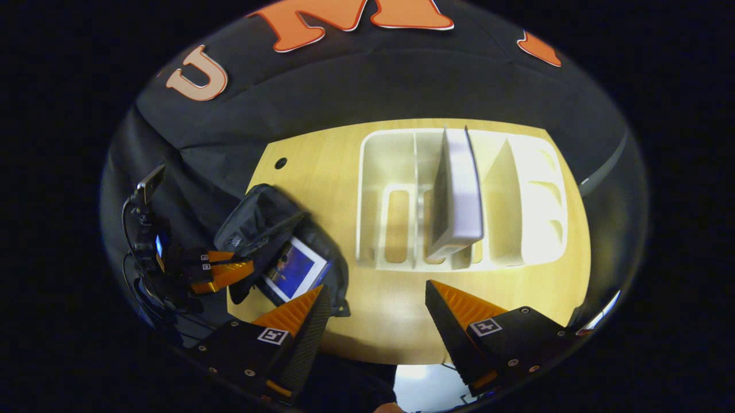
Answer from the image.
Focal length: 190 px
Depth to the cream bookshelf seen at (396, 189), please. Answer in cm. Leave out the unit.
43.3
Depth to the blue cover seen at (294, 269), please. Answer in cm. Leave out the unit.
38.3
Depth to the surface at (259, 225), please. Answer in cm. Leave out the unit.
42.3
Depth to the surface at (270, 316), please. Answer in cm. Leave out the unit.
8.7
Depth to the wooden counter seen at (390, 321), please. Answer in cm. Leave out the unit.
32.8
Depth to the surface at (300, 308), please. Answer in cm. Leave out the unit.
10.3
